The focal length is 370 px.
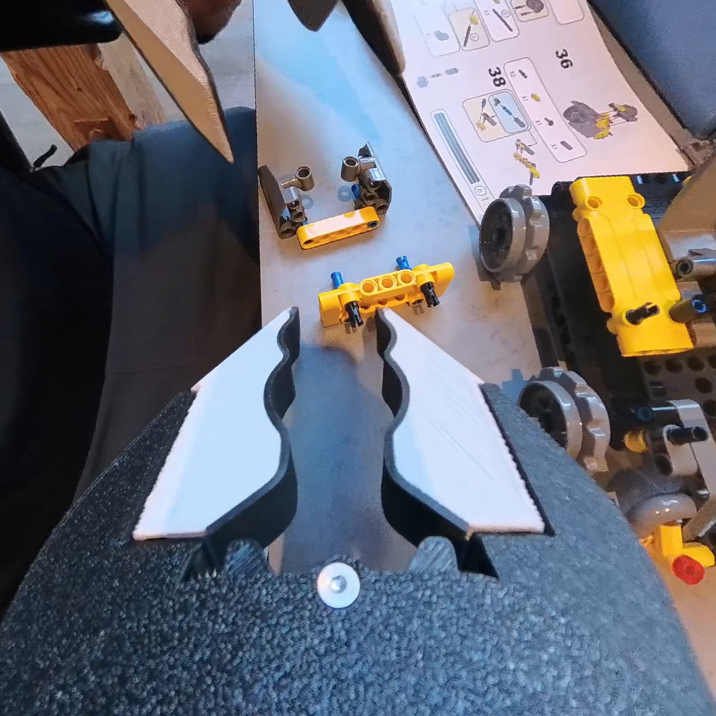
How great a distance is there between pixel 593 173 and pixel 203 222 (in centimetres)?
25.0

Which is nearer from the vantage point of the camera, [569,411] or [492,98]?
[569,411]

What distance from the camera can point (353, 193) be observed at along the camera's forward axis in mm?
183

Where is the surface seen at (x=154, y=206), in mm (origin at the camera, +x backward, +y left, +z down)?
(-269, 156, -115)

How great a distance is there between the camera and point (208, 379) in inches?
3.76

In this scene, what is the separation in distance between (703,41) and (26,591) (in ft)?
1.077

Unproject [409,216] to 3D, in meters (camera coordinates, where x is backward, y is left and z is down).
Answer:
(-0.187, -0.026, -0.072)

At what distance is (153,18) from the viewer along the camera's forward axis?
11.7cm

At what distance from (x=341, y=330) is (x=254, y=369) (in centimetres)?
7.2

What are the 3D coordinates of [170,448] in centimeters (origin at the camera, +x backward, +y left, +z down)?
(-7.6, 4.0, 1.9)

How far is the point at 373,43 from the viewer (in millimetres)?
147

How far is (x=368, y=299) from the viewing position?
0.151 metres

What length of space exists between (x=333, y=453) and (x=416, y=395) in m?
0.069

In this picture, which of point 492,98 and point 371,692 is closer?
point 371,692

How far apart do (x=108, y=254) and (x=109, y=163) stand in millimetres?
91

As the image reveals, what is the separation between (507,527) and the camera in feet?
0.215

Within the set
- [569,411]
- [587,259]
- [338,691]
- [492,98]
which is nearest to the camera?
[338,691]

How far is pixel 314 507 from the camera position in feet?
0.474

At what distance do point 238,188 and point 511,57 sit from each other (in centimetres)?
19.6

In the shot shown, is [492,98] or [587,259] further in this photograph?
[492,98]

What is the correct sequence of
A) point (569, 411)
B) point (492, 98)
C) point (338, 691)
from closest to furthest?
1. point (338, 691)
2. point (569, 411)
3. point (492, 98)

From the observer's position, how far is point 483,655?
47 millimetres

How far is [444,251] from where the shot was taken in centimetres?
18.2
